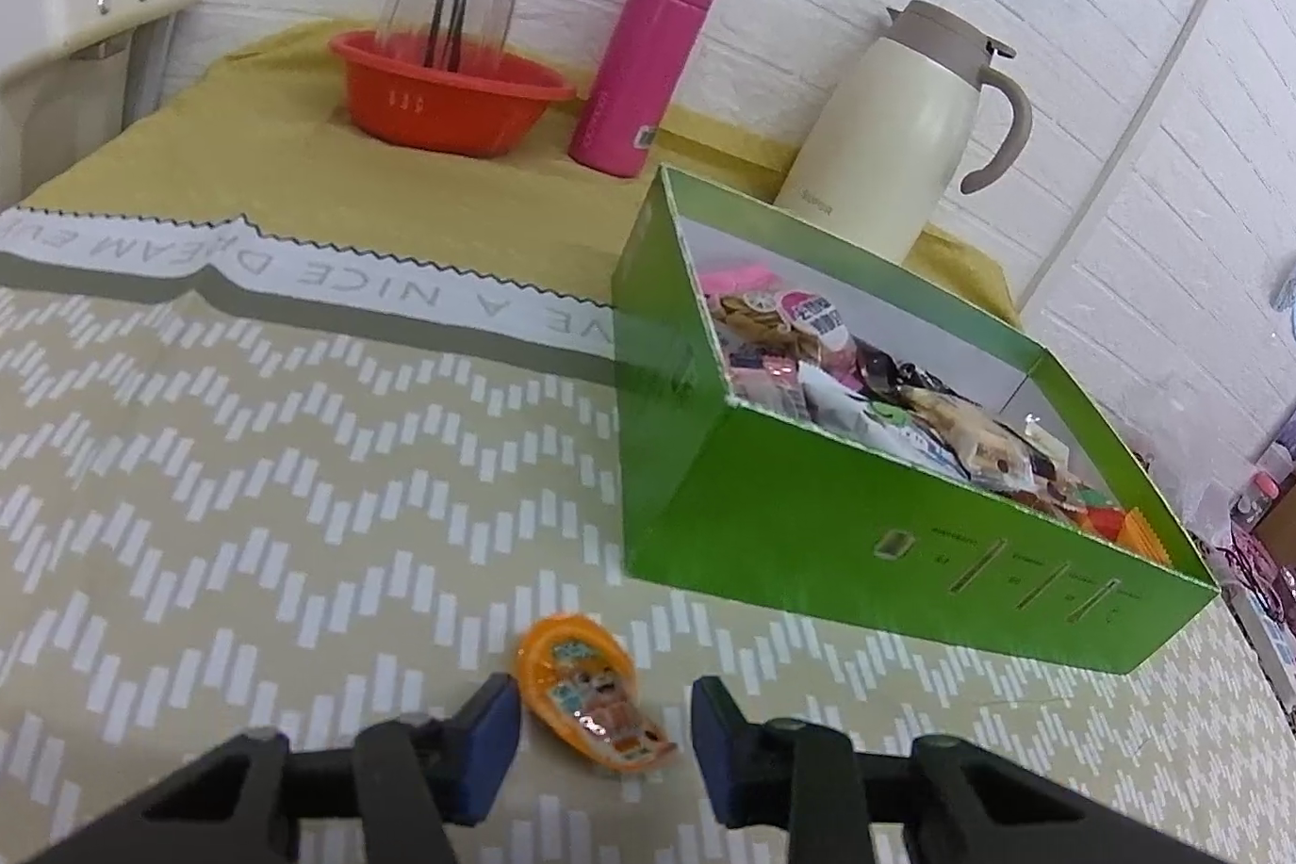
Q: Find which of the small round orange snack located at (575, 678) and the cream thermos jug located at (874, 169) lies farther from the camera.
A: The cream thermos jug, I'd say.
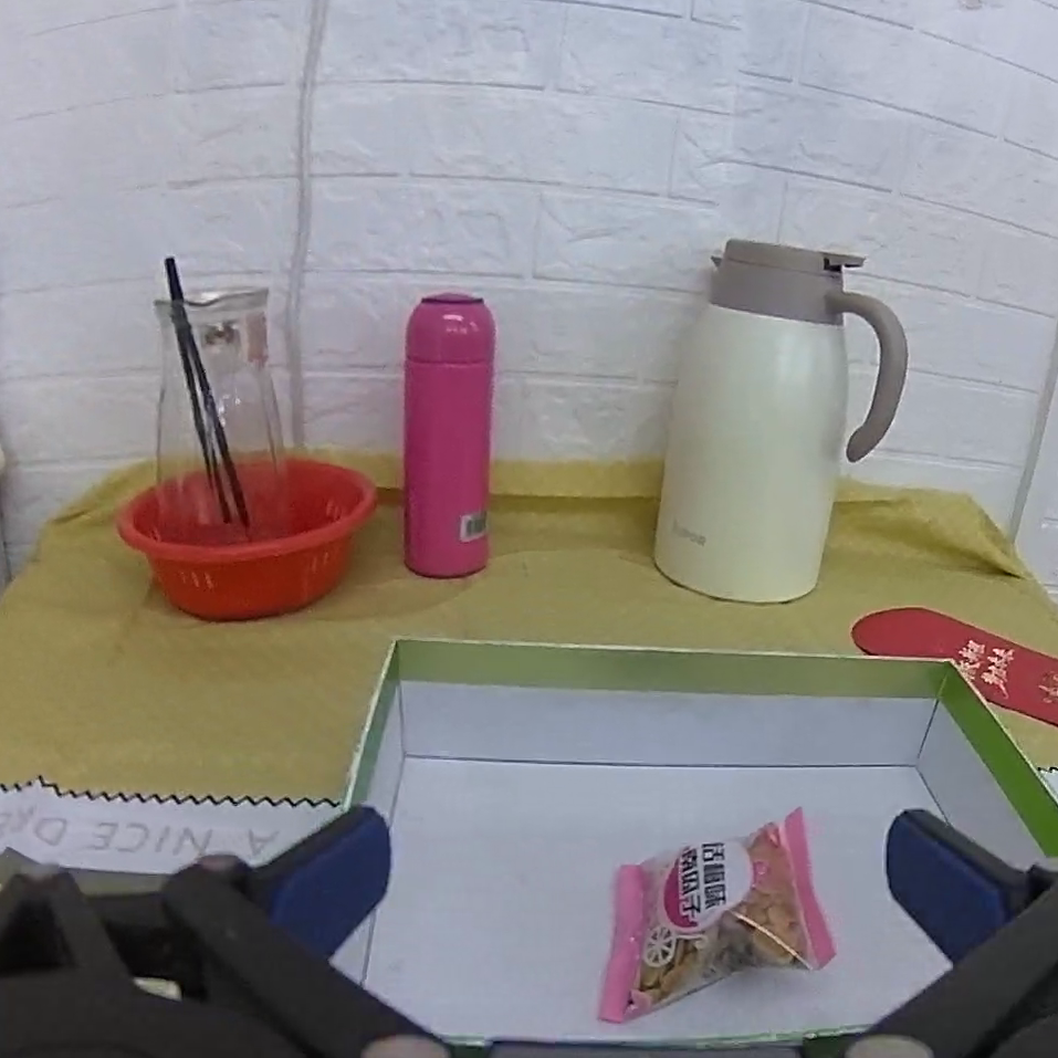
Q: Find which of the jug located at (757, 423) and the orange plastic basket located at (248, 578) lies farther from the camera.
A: The jug, I'd say.
